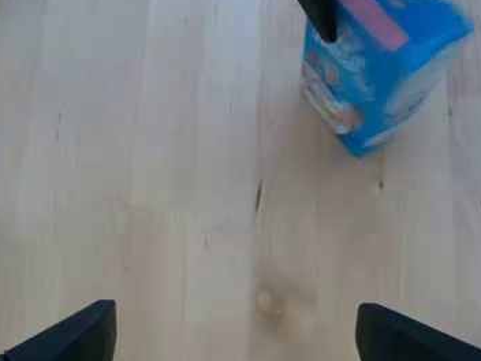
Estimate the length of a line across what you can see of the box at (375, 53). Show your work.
Real size ≈ 6.7 cm
Opposite edges: (338, 19), (424, 98)
Size in pixels = √((424 − 338)² + (98 − 19)²) = 117 px
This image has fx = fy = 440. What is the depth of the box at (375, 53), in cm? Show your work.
Distance = focal length × real size / size in pixels = 440 × 6.7 / 117 = 25.2 cm
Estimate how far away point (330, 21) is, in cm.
23.0
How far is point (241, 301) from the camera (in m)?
0.32
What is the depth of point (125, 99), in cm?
35.9
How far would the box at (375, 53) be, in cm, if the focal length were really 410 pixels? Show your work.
Distance = focal length × real size / size in pixels = 410 × 6.7 / 117 = 23.5 cm
